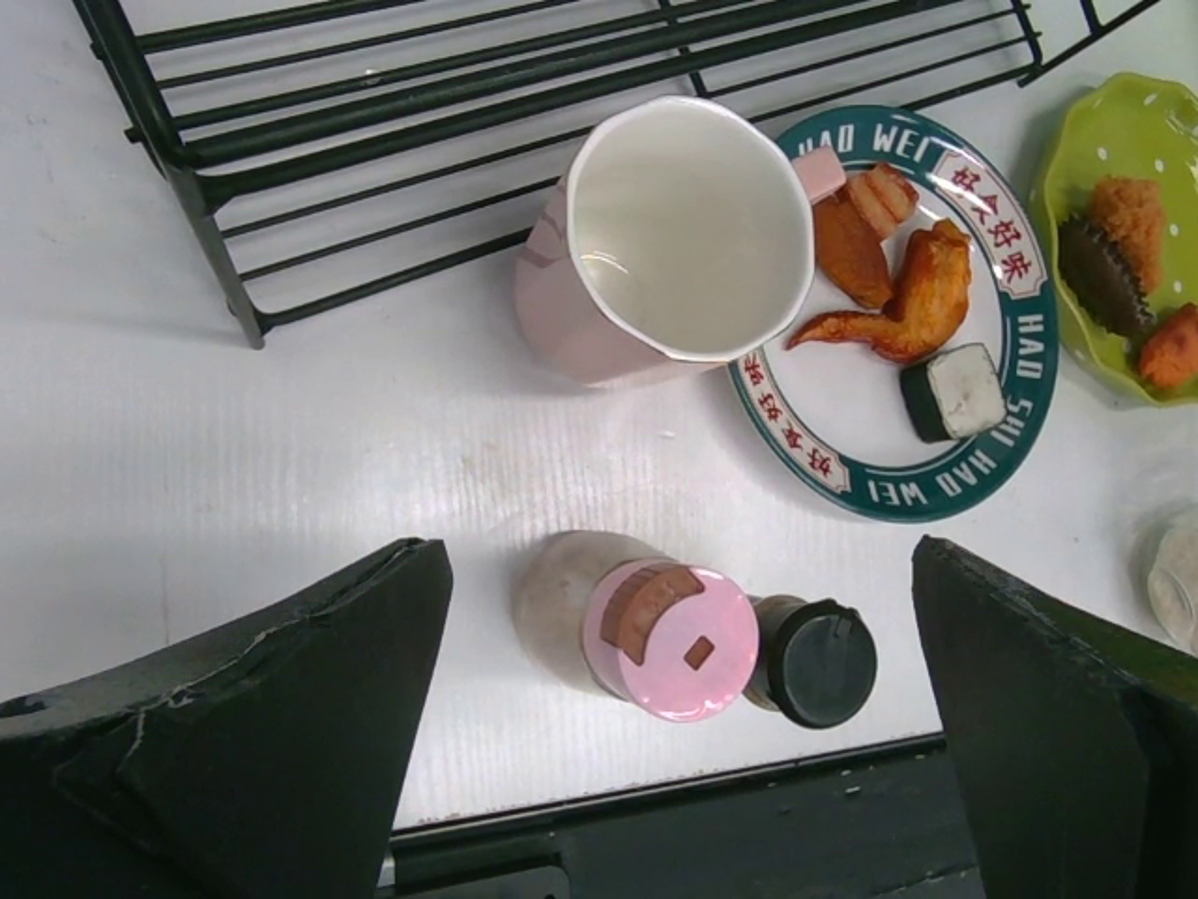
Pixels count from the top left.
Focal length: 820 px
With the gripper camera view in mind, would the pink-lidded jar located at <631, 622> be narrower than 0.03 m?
No.
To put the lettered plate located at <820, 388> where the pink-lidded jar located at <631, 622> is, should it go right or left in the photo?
Left.
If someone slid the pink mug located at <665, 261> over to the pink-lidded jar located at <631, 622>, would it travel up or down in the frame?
Down.
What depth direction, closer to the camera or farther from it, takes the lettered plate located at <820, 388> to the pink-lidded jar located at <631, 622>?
Closer.
